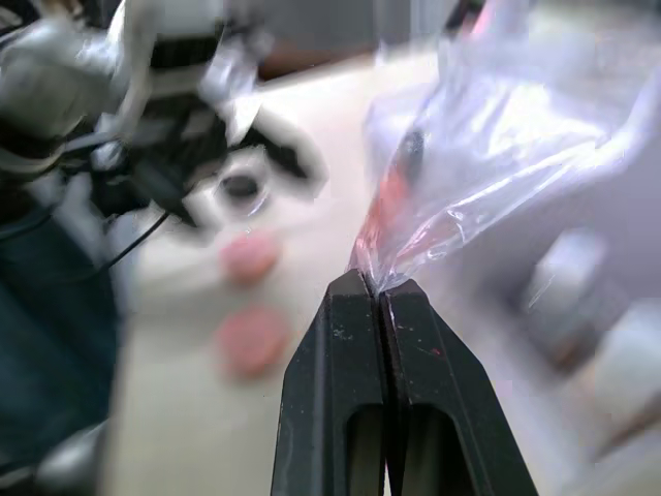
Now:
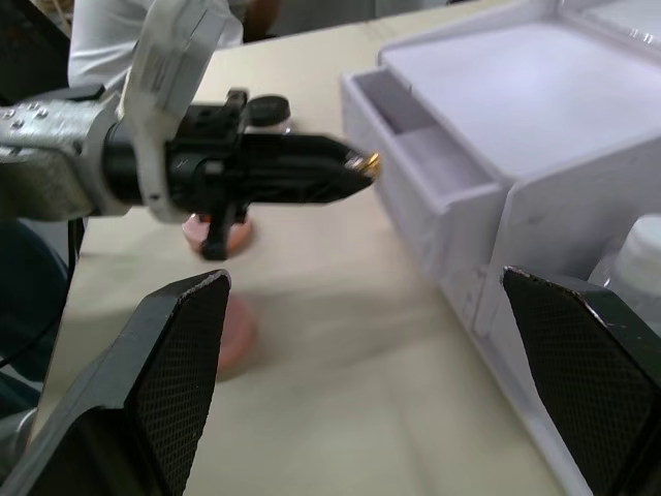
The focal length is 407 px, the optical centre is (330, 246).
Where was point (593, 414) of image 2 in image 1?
on the gripper
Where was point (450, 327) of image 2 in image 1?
hidden
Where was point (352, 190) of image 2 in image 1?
moved
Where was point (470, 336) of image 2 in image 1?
hidden
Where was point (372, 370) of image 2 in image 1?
hidden
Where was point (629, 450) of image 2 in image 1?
on the gripper
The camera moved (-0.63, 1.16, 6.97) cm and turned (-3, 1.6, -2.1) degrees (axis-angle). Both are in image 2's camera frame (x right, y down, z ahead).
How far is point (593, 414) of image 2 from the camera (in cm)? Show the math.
Match in image 1: it moves with the camera, so can't triangulate
Depth ≈ 6.9 cm
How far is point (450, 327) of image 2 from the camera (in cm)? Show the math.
Match in image 1: hidden, so can't triangulate
Depth ≈ 24.7 cm
